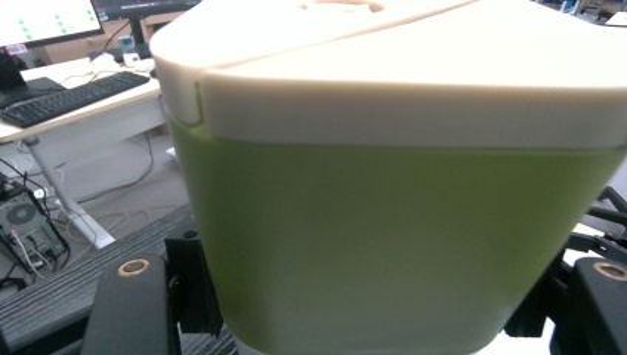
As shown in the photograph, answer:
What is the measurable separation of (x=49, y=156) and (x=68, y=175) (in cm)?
49.8

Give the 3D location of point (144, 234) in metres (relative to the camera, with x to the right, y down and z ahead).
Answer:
(-0.125, 0.043, 0.237)

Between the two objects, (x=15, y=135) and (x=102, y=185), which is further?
(x=102, y=185)

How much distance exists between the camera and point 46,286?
20.2cm

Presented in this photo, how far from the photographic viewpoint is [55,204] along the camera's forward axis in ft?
4.833

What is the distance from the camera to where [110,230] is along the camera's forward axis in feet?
4.720

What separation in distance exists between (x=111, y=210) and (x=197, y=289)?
1.747 m

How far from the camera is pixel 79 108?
0.990m

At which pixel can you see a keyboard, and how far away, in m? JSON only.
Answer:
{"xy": [70, 95], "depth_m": 1.042}

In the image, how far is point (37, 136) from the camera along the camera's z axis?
4.212 ft

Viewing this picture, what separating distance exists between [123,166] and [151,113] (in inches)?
17.96

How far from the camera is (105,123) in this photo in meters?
1.442

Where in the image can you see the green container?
(385, 244)

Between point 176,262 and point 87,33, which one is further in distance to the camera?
point 87,33

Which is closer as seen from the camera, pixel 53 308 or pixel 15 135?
pixel 53 308

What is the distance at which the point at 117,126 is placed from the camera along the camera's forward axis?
1.487 meters

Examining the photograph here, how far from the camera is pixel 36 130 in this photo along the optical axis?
90.5cm

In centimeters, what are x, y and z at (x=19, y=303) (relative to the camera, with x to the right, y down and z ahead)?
(-17.7, 7.7, 19.3)

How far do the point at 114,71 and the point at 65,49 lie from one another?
0.639 metres
